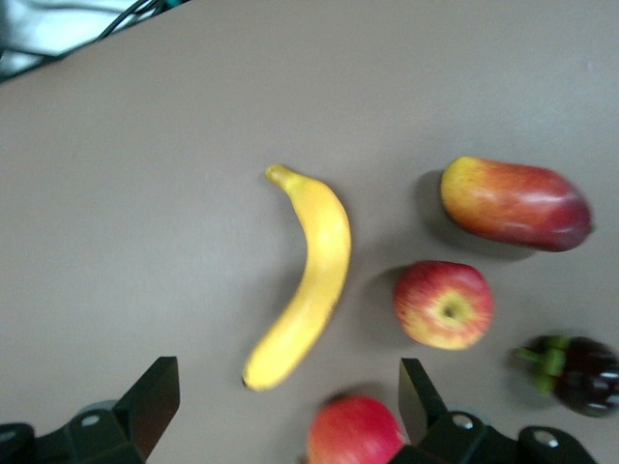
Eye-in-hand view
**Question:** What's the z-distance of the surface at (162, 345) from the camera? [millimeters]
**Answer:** About 337 millimeters

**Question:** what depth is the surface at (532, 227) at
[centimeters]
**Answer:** About 28.2 centimeters

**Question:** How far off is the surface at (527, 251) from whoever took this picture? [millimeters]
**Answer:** About 335 millimeters

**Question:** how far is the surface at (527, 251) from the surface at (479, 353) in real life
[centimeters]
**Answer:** About 10.1 centimeters

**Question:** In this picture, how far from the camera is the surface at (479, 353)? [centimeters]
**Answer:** About 33.7 centimeters

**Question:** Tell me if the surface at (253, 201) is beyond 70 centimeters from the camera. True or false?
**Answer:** False

